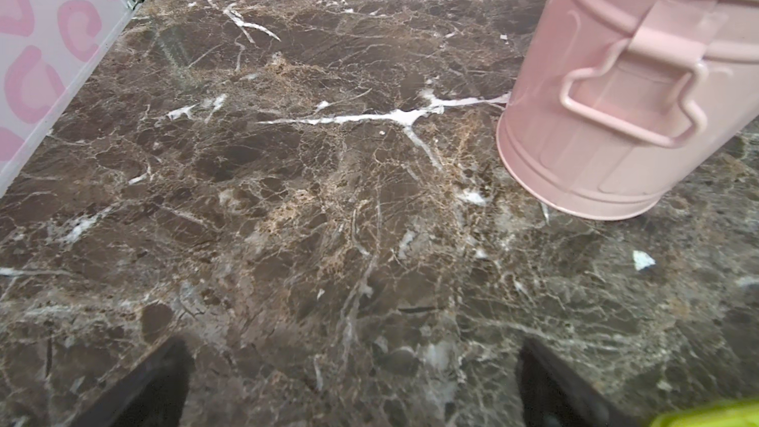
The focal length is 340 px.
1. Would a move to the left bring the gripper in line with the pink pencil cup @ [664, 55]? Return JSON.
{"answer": false}
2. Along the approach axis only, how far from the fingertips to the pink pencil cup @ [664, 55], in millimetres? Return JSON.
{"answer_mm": 48}
